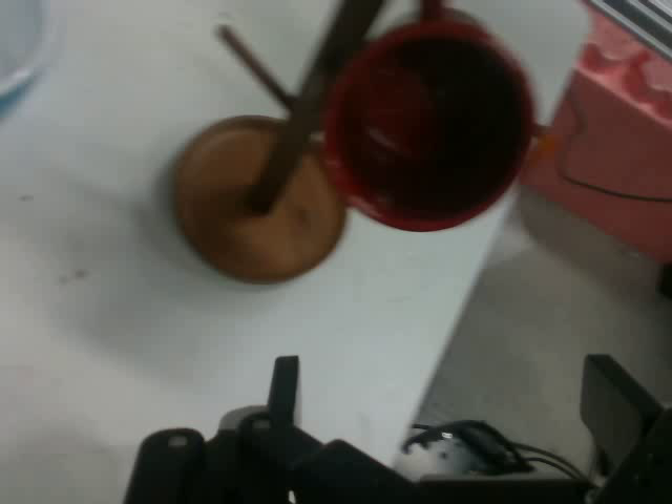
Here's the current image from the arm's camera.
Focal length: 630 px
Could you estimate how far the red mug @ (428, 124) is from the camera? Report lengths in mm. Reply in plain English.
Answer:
From the lens, the red mug @ (428, 124) is about 359 millimetres away.
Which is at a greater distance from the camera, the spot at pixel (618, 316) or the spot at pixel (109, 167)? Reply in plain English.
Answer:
Of the spot at pixel (618, 316) and the spot at pixel (109, 167), the camera is farther from the spot at pixel (618, 316).
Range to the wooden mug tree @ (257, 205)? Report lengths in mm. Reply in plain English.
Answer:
The wooden mug tree @ (257, 205) has a depth from the camera of 498 millimetres.
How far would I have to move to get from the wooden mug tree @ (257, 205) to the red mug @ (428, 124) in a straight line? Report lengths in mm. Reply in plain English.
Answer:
Measured point to point, the wooden mug tree @ (257, 205) and the red mug @ (428, 124) are 184 millimetres apart.
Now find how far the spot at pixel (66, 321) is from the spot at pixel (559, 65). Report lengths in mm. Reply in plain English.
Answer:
The vector from the spot at pixel (559, 65) to the spot at pixel (66, 321) has a length of 555 millimetres.
